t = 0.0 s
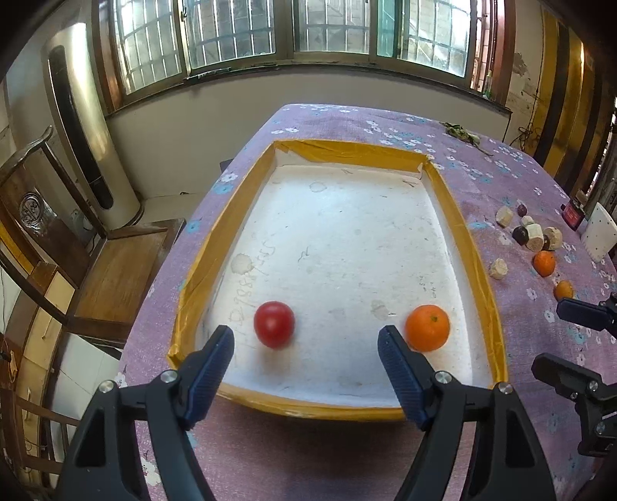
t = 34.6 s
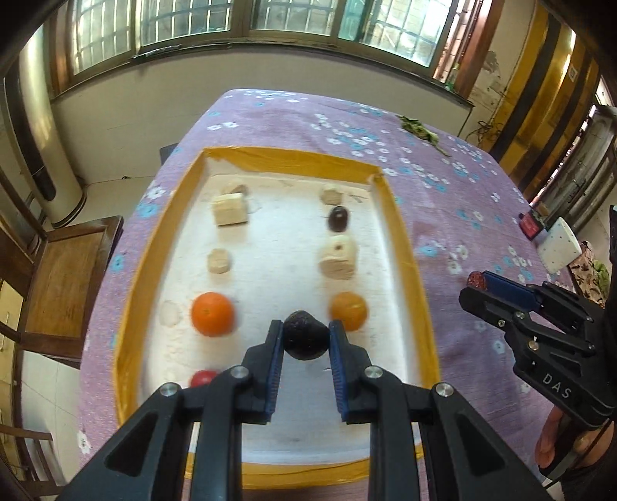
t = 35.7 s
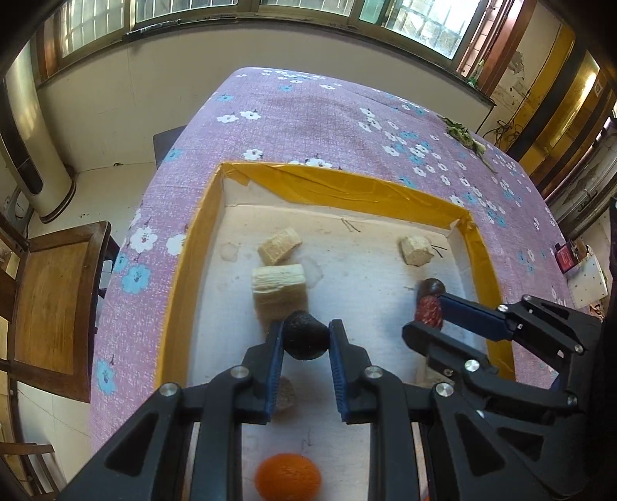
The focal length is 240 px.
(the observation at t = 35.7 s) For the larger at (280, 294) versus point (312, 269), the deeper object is point (312, 269).
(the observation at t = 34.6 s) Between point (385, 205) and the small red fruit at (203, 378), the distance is 25.0cm.
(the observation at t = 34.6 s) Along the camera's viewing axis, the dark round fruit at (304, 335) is 11.1cm out.
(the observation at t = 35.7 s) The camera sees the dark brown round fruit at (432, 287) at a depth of 15.8cm.
